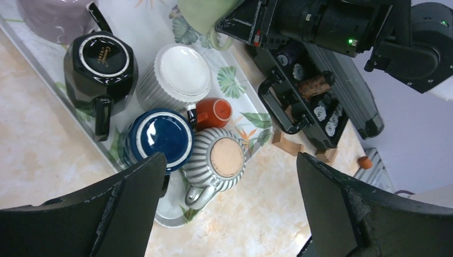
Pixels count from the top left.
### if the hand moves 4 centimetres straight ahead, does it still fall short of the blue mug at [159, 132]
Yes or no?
Yes

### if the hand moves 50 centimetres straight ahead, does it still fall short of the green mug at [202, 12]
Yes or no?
No

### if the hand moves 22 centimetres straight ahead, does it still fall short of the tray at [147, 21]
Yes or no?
Yes

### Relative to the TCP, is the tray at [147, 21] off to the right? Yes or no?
No

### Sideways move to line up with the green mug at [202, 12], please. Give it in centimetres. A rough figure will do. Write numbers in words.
Left: four centimetres

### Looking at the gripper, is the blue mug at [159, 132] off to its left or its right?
Left

